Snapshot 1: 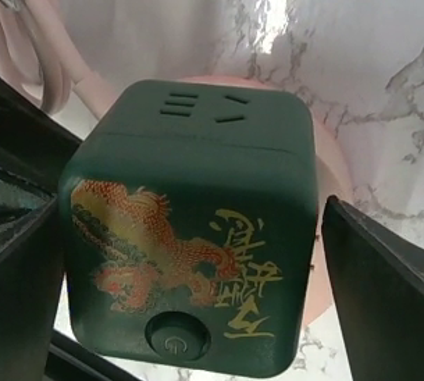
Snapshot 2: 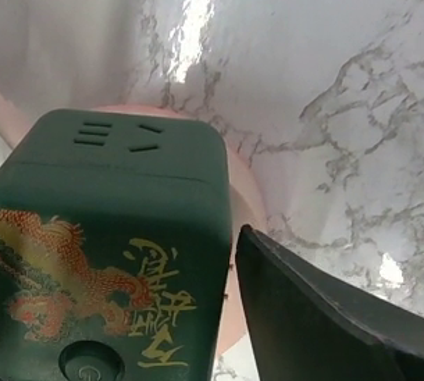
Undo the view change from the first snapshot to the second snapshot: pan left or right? left
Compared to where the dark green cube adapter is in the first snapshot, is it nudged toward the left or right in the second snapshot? left
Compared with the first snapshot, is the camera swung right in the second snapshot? yes
